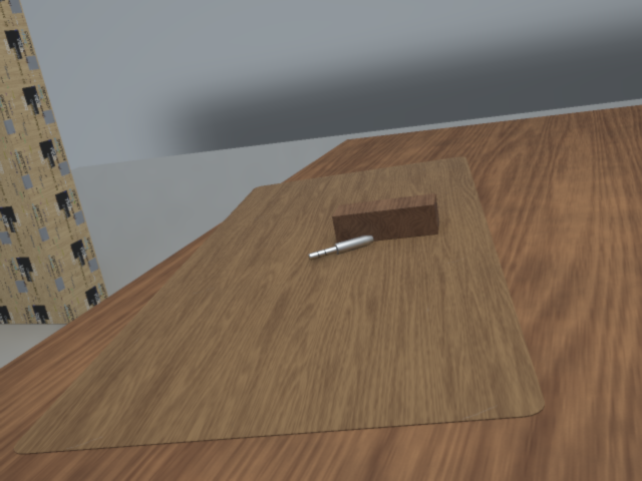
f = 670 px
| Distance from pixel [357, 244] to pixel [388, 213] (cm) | 4.5 |
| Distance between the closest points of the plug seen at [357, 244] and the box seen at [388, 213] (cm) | 0.5 |
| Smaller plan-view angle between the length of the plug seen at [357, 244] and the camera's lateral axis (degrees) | 20 |
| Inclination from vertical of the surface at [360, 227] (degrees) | 0 |
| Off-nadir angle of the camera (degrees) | 73 |
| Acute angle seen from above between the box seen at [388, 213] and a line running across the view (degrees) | 12 |
